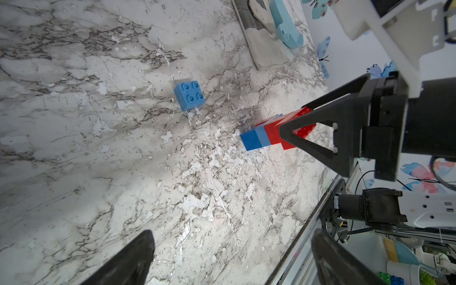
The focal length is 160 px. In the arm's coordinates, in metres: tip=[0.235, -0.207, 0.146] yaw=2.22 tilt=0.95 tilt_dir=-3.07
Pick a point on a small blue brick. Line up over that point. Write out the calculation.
Small blue brick: pixel (187, 90)
Going straight down, the gripper lands at: (164, 213)
Offset right in the image ≈ 0.007 m
Offset up in the image ≈ 0.150 m
Image right, in the arm's axes = (cos(yaw), sin(yaw)) = (cos(2.22), sin(2.22)) = (-0.605, 0.797)
Image up, in the arm's axes = (-sin(yaw), cos(yaw)) = (-0.797, -0.605)
Move = offset right × image right + offset up × image up = 0.007 × (-0.605, 0.797) + 0.150 × (-0.797, -0.605) = (-0.124, -0.085) m
New position = tip + move = (0.235, -0.207) + (-0.124, -0.085) = (0.111, -0.292) m
Distance to move = √((-0.124)² + (-0.085)²) = 0.150 m
Lined up to begin with (within 0.02 m)? 0.150 ≥ 0.02, so no
